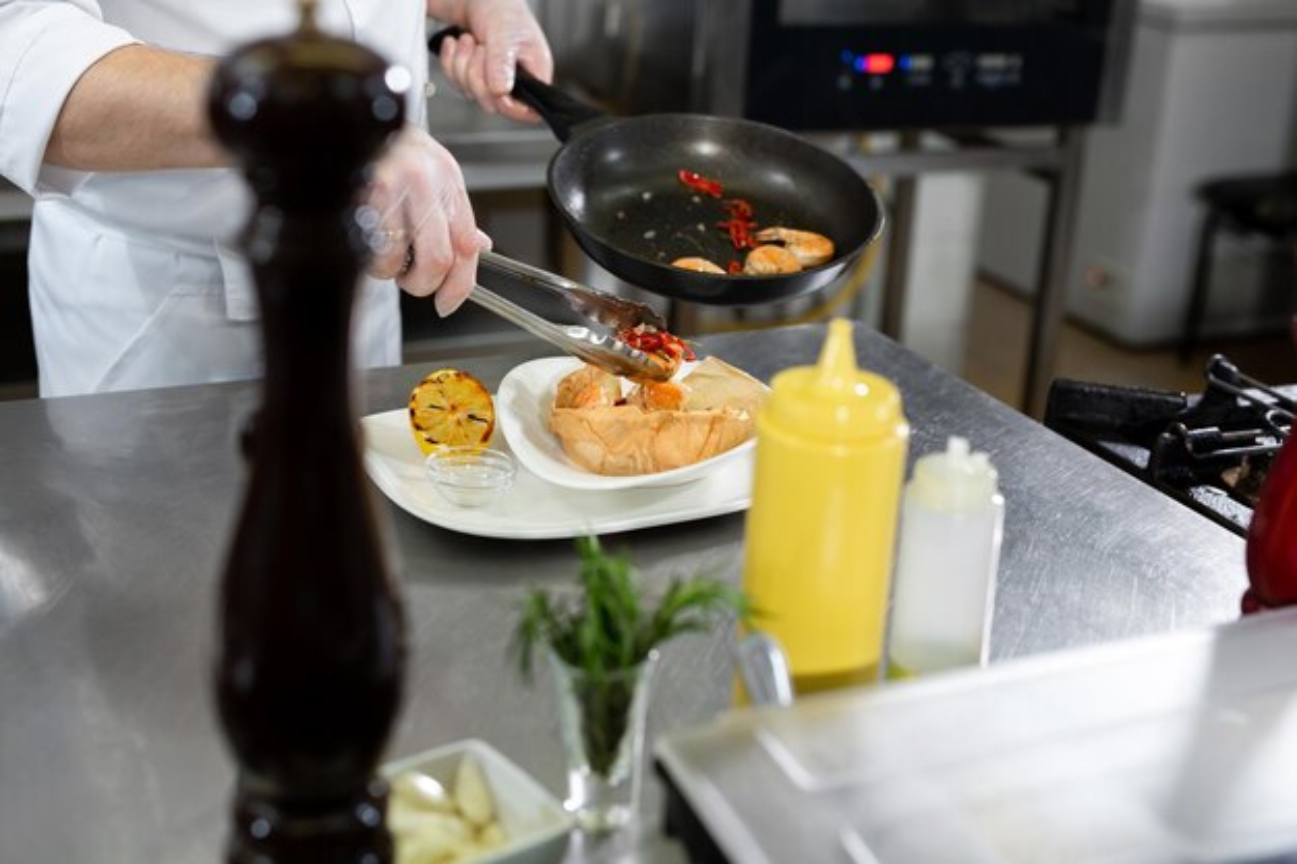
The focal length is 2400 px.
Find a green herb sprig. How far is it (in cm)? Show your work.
Pixel: (614, 637)
Edges: (525, 678), (703, 577)
Span in the image = √((703 − 525)² + (678 − 577)²) = 205 px
True span ≈ 11.4 cm
Distance from the camera = focal length × true span ÷ span in the image = 2400 × 11.4 ÷ 205 = 133.5 cm
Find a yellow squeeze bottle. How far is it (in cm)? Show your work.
Pixel: (827, 514)
Edges: (819, 688), (836, 320)
Span in the image = √((836 − 819)² + (688 − 320)²) = 368 px
True span ≈ 20.7 cm
Distance from the camera = focal length × true span ÷ span in the image = 2400 × 20.7 ÷ 368 = 135.0 cm
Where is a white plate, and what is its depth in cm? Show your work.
Pixel: (539, 496)
Edges: (369, 475), (742, 508)
Span in the image = √((742 − 369)² + (508 − 475)²) = 374 px
True span ≈ 26.9 cm
Distance from the camera = focal length × true span ÷ span in the image = 2400 × 26.9 ÷ 374 = 172.6 cm
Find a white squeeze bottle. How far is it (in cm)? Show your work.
Pixel: (945, 562)
Edges: (931, 670), (962, 438)
Span in the image = √((962 − 931)² + (670 − 438)²) = 234 px
True span ≈ 13.6 cm
Distance from the camera = focal length × true span ÷ span in the image = 2400 × 13.6 ÷ 234 = 139.5 cm
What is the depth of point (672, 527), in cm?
173.2
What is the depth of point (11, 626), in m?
1.562
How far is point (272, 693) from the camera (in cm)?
116.6
